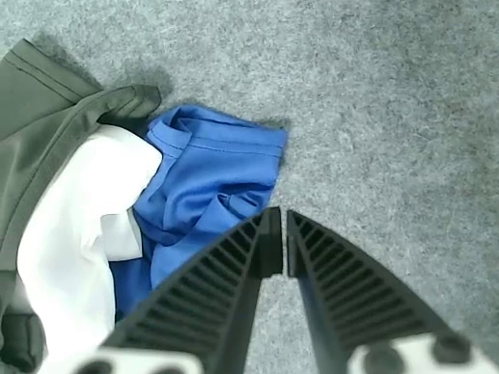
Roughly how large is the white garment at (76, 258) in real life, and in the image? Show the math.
True size ~ 11.8 cm
Edges: (46, 336), (126, 131)
Size in the image = sqrt((126 - 46)**2 + (336 - 131)**2) = 220 px
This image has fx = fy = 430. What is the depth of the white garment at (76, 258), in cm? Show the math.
Distance from the camera = focal length * true size / size in the image = 430 * 11.8 / 220 = 23.1 cm
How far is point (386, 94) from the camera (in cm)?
27.5
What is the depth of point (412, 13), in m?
0.27
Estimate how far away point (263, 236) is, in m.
0.12
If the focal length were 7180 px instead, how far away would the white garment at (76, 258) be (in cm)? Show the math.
Distance from the camera = focal length * true size / size in the image = 7180 * 11.8 / 220 = 385.1 cm
